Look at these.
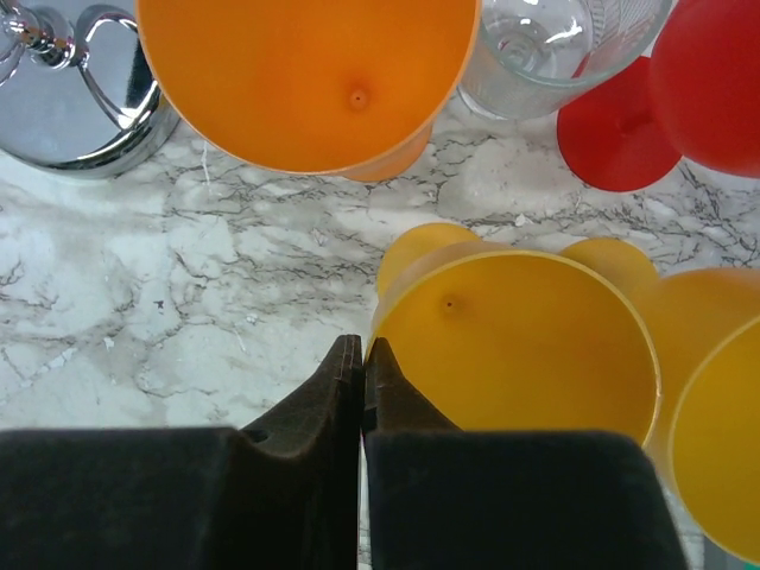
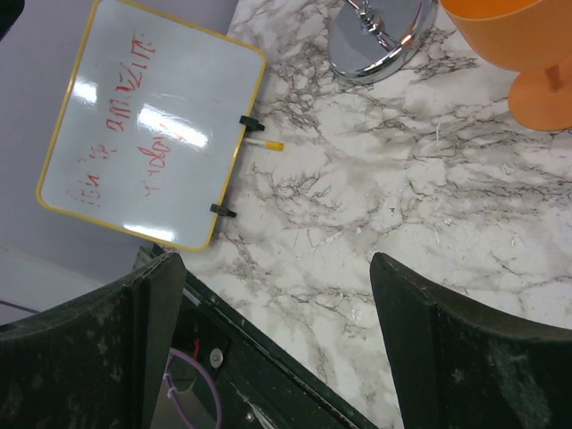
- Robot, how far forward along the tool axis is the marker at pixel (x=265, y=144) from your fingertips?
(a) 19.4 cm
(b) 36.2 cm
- (b)
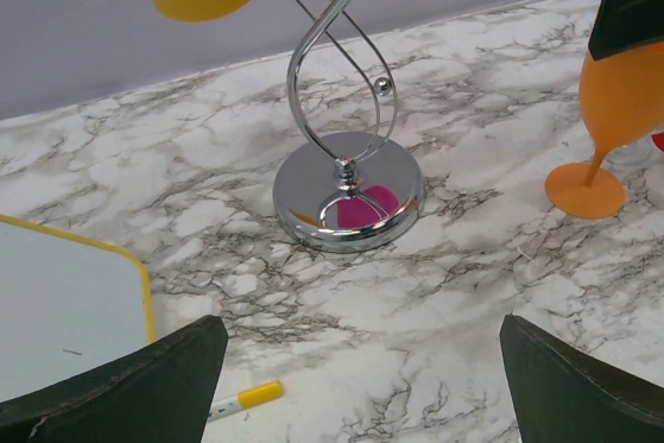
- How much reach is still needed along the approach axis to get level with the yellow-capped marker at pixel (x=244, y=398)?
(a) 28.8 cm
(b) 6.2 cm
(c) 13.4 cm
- (b)
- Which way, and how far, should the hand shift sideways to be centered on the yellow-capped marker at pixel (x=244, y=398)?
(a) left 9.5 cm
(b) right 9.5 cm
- (a)
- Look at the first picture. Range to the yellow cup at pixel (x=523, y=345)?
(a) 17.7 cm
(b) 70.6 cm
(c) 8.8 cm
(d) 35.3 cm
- (a)
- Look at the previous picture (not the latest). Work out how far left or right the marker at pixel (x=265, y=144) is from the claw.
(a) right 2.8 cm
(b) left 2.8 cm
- (b)
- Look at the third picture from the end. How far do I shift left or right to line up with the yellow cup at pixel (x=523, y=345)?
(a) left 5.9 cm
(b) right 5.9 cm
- (b)
